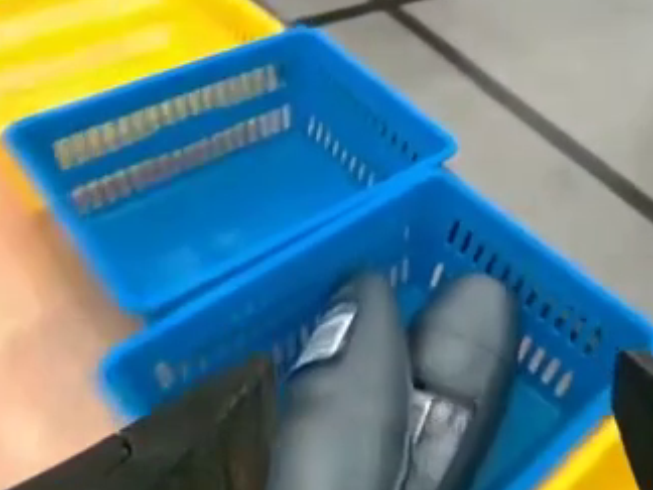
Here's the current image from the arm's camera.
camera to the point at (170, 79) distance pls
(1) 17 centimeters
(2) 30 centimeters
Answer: 2
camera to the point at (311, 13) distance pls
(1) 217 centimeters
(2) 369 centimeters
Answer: 1
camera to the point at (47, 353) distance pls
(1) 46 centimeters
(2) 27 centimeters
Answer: 2
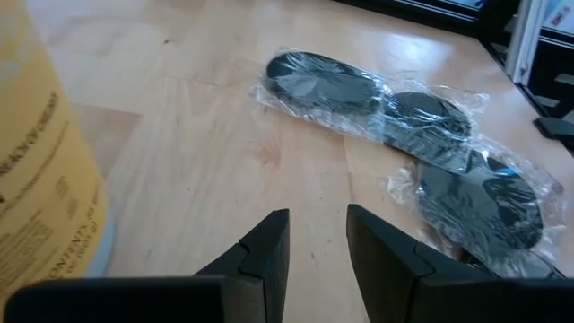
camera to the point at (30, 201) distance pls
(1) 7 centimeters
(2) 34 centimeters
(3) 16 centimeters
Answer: 1
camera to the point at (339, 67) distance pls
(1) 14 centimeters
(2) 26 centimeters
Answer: 2
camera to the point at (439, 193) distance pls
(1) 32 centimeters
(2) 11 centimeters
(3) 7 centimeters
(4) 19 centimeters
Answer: 4
